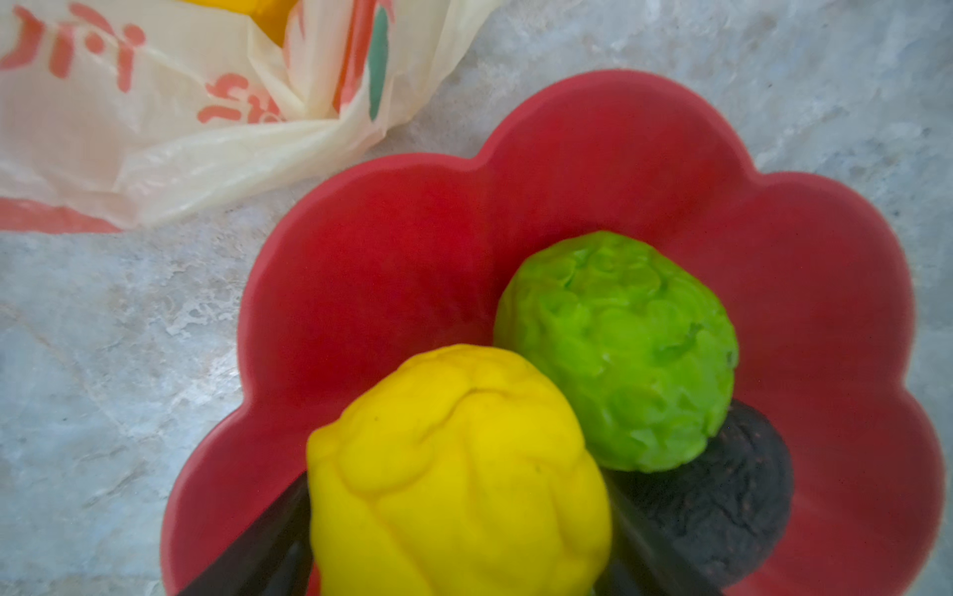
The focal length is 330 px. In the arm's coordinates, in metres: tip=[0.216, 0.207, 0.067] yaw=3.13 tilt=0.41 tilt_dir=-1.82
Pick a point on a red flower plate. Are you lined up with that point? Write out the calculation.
Red flower plate: pixel (413, 258)
Where the gripper would land: (447, 409)
Gap right in the image ≈ -0.014 m
Gap up in the image ≈ 0.063 m
Image right, in the arm's axes = (cos(yaw), sin(yaw)) = (cos(3.13), sin(3.13)) = (-1.000, 0.012)
Image up, in the arm's axes = (-sin(yaw), cos(yaw)) = (-0.012, -1.000)
Move = gap right · image right + gap up · image up = -0.014 · (-1.000, 0.012) + 0.063 · (-0.012, -1.000) = (0.013, -0.063) m
Target = tip + move = (0.216, 0.207) + (0.013, -0.063) = (0.229, 0.144) m
Distance to move = √(0.013² + (-0.063)²) = 0.064 m
Lined up (within 0.02 m)? 0.064 ≥ 0.02, so no
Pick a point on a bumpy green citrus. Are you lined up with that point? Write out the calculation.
Bumpy green citrus: pixel (619, 350)
Where the gripper would land: (447, 409)
Gap right in the image ≈ 0.044 m
Gap up in the image ≈ 0.039 m
Image right, in the arm's axes = (cos(yaw), sin(yaw)) = (cos(3.13), sin(3.13)) = (-1.000, 0.012)
Image up, in the arm's axes = (-sin(yaw), cos(yaw)) = (-0.012, -1.000)
Move = gap right · image right + gap up · image up = 0.044 · (-1.000, 0.012) + 0.039 · (-0.012, -1.000) = (-0.044, -0.038) m
Target = tip + move = (0.216, 0.207) + (-0.044, -0.038) = (0.172, 0.169) m
Distance to move = √((-0.044)² + (-0.038)²) = 0.058 m
Lined up (within 0.02 m)? 0.058 ≥ 0.02, so no
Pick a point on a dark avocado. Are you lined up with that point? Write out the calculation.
Dark avocado: pixel (721, 494)
Where the gripper would land: (447, 409)
Gap right in the image ≈ 0.090 m
Gap up in the image ≈ -0.011 m
Image right, in the arm's axes = (cos(yaw), sin(yaw)) = (cos(3.13), sin(3.13)) = (-1.000, 0.012)
Image up, in the arm's axes = (-sin(yaw), cos(yaw)) = (-0.012, -1.000)
Move = gap right · image right + gap up · image up = 0.090 · (-1.000, 0.012) + (-0.011) · (-0.012, -1.000) = (-0.090, 0.012) m
Target = tip + move = (0.216, 0.207) + (-0.090, 0.012) = (0.126, 0.219) m
Distance to move = √((-0.090)² + 0.012²) = 0.091 m
Lined up (within 0.02 m)? 0.091 ≥ 0.02, so no
